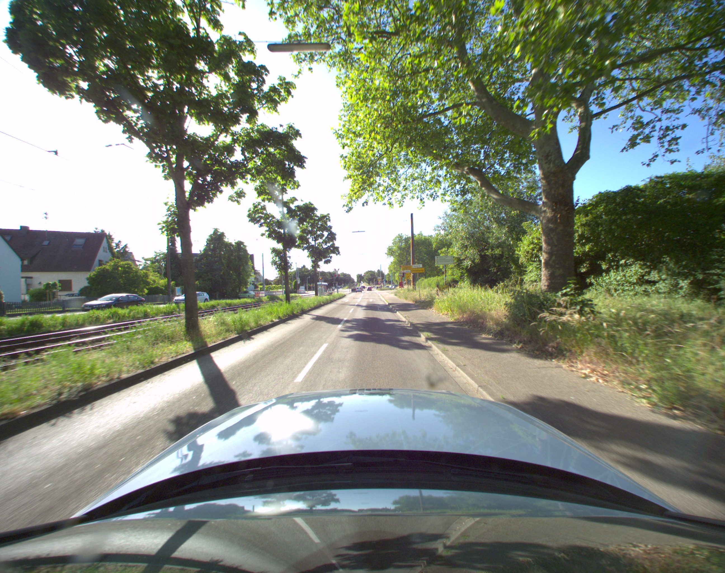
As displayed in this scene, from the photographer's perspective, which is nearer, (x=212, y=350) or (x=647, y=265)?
(x=212, y=350)

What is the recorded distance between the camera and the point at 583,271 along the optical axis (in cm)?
1495

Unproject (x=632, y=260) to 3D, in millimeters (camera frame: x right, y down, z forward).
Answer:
(10236, -951, 10472)

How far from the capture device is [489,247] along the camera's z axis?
21320 mm

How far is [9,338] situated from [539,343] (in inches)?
670

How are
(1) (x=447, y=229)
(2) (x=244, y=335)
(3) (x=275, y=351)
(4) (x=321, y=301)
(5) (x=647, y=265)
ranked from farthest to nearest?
(1) (x=447, y=229)
(4) (x=321, y=301)
(5) (x=647, y=265)
(2) (x=244, y=335)
(3) (x=275, y=351)

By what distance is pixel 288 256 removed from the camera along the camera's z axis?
17.9 metres

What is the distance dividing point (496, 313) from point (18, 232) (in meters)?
56.6

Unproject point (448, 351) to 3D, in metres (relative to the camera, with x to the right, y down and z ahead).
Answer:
(1.79, 1.44, 5.99)

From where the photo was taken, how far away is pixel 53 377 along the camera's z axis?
4214 mm

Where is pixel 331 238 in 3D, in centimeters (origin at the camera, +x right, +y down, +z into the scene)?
(-380, -480, 2832)

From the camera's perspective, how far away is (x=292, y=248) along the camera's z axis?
18447mm

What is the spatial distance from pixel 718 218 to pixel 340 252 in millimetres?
24779

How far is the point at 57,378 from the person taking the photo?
4523 mm

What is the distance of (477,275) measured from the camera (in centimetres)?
2591

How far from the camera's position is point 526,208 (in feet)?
24.2

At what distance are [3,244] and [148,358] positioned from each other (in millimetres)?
32887

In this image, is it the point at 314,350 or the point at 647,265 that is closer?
the point at 314,350

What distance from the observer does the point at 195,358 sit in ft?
20.1

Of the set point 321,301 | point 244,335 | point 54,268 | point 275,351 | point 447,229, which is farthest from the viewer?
point 54,268

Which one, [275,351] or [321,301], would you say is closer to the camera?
[275,351]

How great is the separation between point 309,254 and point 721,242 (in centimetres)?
2433

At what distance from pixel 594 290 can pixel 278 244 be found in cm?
1756
